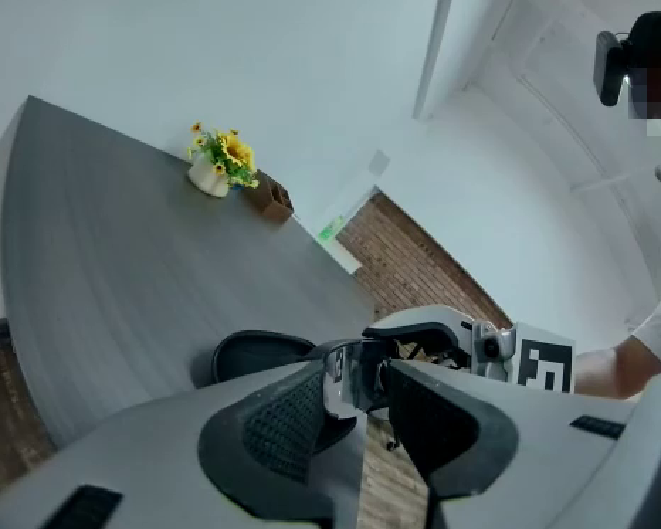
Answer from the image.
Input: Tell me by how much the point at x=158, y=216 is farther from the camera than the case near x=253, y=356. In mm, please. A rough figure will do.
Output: 94
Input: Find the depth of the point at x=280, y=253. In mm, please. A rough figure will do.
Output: 630
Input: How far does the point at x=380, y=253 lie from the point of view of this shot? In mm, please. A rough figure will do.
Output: 2066
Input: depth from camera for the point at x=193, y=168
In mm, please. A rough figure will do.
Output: 505
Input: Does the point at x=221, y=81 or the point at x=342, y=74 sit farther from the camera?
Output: point at x=342, y=74
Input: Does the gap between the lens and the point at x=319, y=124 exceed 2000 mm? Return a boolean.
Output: False
